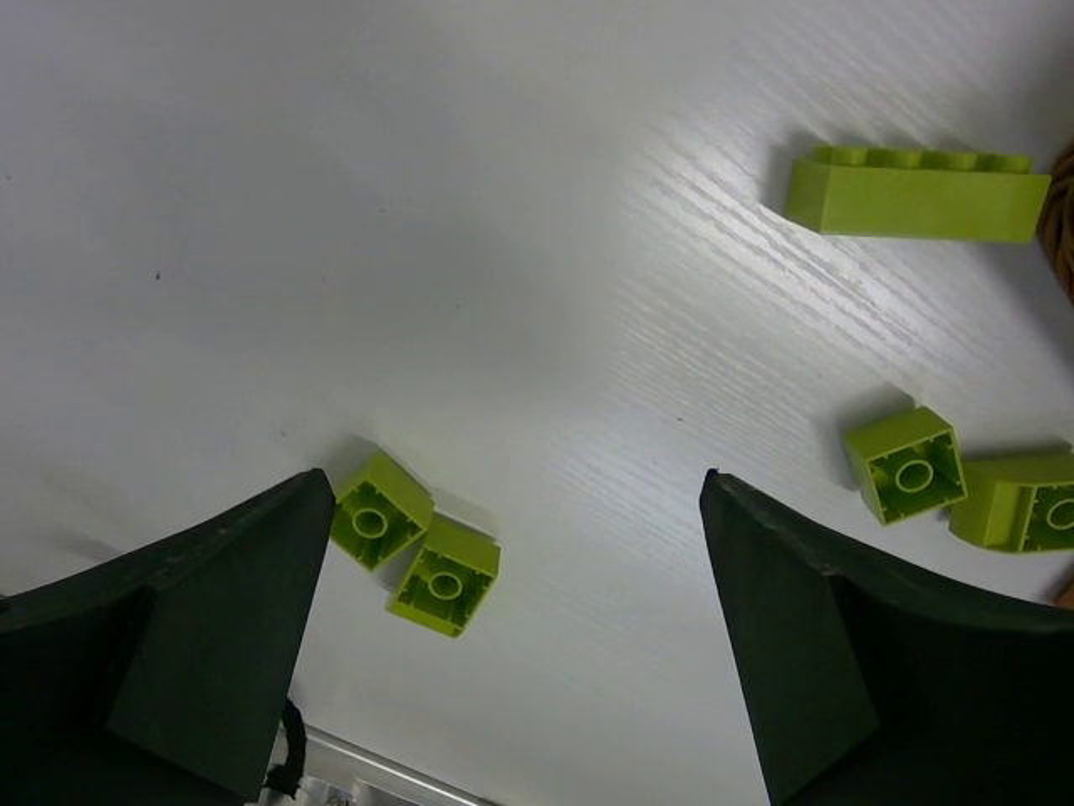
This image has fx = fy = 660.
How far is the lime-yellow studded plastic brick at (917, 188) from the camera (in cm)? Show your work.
Real span ~ 2.4 cm
Edge pixels: (915, 238), (920, 151)
Span in pixels = sqrt((920 - 915)**2 + (238 - 151)**2) = 87 px
Distance from the camera = focal length * real span / span in pixels = 660 * 2.4 / 87 = 18.2 cm
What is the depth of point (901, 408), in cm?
24.2
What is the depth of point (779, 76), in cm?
19.9
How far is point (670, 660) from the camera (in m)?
0.293
